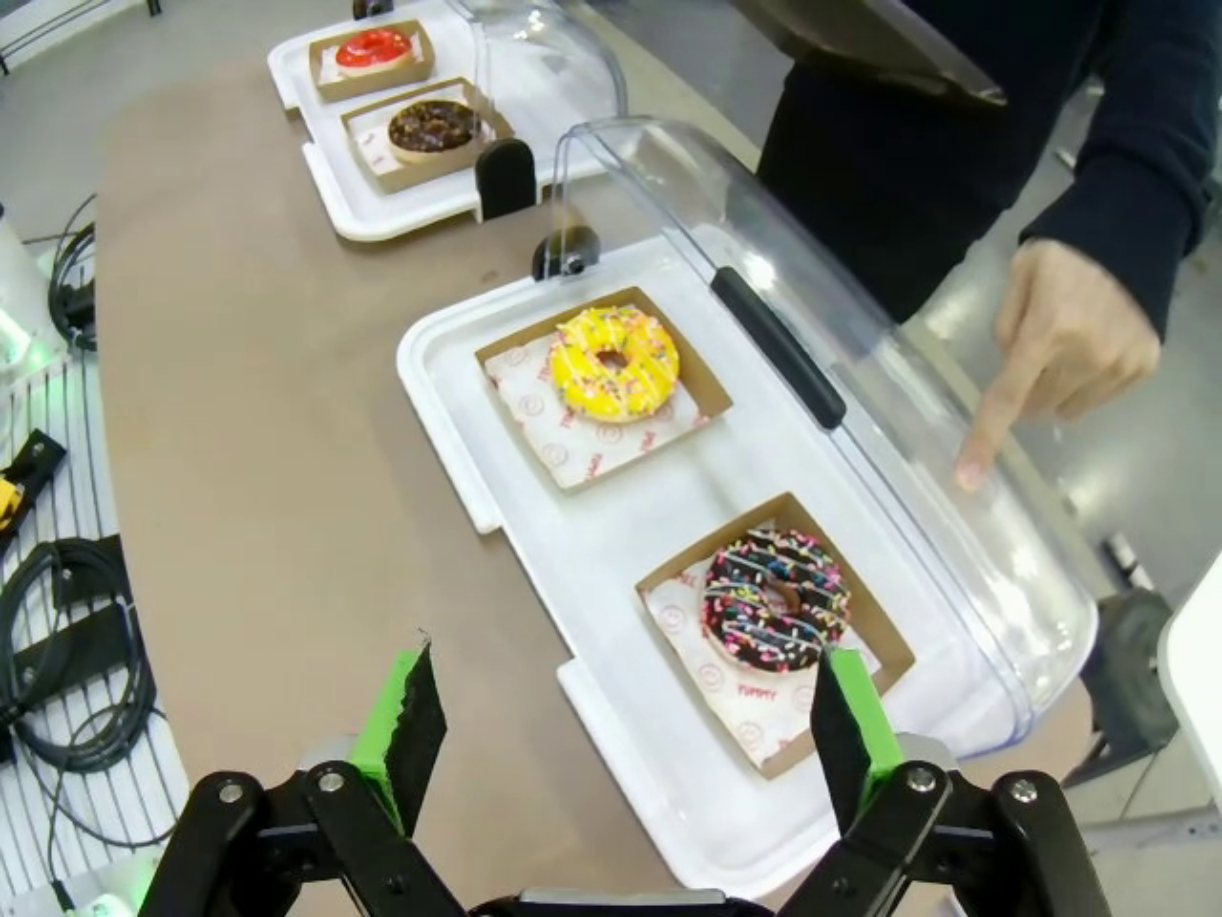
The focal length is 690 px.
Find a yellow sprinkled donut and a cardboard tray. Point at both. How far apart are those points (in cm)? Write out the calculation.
Yellow sprinkled donut: pixel (613, 354), depth ≈ 49.9 cm
Cardboard tray: pixel (783, 511), depth ≈ 45.6 cm
Gap in the image plane ≈ 16.0 cm
Depth gap = 49.9 - 45.6 = 4.3 cm
Total distance = √(gap in the image plane² + depth gap²) = √(16.0² + 4.3²) = 16.6 cm
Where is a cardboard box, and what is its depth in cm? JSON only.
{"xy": [760, 707], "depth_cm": 41.6}
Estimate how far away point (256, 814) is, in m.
0.088
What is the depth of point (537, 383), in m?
0.505
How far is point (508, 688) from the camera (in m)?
0.412
